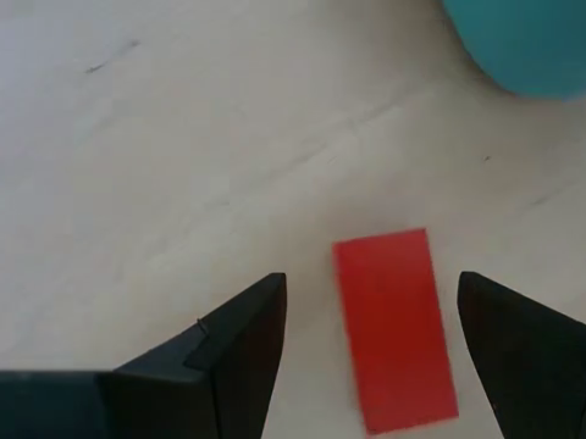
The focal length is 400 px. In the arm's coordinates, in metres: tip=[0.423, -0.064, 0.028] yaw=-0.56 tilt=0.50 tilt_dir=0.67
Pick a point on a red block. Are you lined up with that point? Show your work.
Red block: at (385, 267)
Where the gripper would land: (353, 289)
Offset right in the picture ≈ 0.010 m
Offset up in the picture ≈ 0.006 m
Picture right, in the arm's axes = (cos(yaw), sin(yaw)) = (cos(-0.56), sin(-0.56)) = (0.847, -0.531)
Picture up, in the arm's axes = (-sin(yaw), cos(yaw)) = (0.531, 0.847)
Move = offset right × picture right + offset up × picture up = 0.010 × (0.847, -0.531) + 0.006 × (0.531, 0.847) = (0.012, 0.000) m
Target = tip + move = (0.423, -0.064) + (0.012, 0.000) = (0.435, -0.064) m
Length of the move = √(0.012² + 0.000²) = 0.012 m
Lined up (within 0.02 m)? 0.012 < 0.02, so yes
